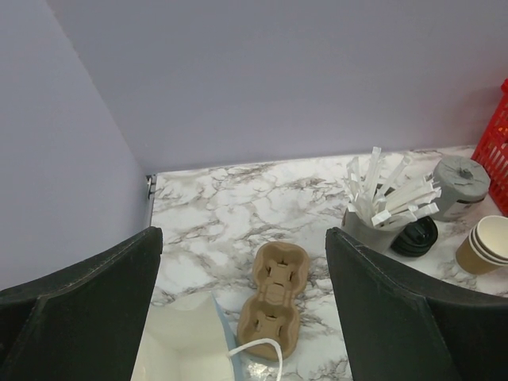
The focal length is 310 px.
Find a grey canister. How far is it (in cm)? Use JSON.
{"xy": [463, 178], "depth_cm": 63.8}
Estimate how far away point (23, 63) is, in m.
0.410
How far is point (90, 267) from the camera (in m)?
0.094
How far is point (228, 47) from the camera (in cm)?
57.1
